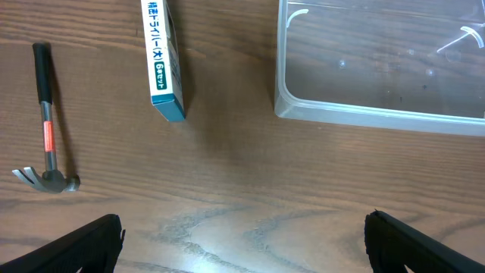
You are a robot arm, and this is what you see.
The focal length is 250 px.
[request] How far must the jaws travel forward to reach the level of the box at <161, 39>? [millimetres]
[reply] I'd say 181mm.
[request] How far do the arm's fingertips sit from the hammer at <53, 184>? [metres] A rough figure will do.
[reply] approx 0.25m
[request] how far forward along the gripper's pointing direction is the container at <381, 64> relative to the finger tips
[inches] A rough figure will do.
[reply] I'd say 10in.
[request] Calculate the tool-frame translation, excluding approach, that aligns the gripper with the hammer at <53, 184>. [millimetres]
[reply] It's 194mm left and 81mm down in the gripper's frame.
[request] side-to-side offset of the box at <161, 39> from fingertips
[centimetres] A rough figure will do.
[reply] About 8cm left, I think.
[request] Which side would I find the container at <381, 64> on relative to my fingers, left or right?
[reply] That's right.
